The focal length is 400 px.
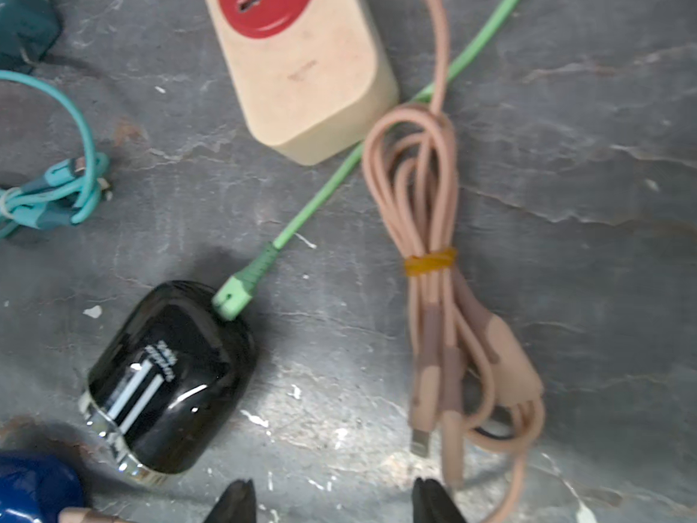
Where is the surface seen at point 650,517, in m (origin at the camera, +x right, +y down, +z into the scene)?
(0.093, 0.074, 0.126)

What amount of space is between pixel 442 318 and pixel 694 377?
0.075 metres

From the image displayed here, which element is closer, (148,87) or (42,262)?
(148,87)

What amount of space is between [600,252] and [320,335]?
99mm

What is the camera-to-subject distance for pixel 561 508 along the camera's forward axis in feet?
0.438

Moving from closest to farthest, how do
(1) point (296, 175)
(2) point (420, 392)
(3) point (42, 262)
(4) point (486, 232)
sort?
(2) point (420, 392)
(4) point (486, 232)
(1) point (296, 175)
(3) point (42, 262)

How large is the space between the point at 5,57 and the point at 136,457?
0.187 meters

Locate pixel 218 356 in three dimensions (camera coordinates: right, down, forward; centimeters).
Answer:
(-4.7, 3.2, 14.2)

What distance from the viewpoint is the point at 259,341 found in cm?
16.6

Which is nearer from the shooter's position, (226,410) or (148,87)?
(226,410)

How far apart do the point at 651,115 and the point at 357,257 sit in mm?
99

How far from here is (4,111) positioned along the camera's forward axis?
0.211m

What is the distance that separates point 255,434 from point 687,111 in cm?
18.1

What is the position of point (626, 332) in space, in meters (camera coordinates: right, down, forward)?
(0.085, 0.020, 0.127)

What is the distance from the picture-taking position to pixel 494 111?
136 millimetres

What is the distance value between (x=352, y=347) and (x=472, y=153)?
78 mm

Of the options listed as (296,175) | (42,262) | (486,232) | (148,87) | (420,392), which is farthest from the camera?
(42,262)

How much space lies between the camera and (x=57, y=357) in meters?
0.203

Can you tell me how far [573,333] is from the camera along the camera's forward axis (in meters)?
0.131

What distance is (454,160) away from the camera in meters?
0.130

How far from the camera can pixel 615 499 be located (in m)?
0.129

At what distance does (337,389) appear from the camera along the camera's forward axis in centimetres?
15.7

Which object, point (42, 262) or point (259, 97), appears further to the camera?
point (42, 262)
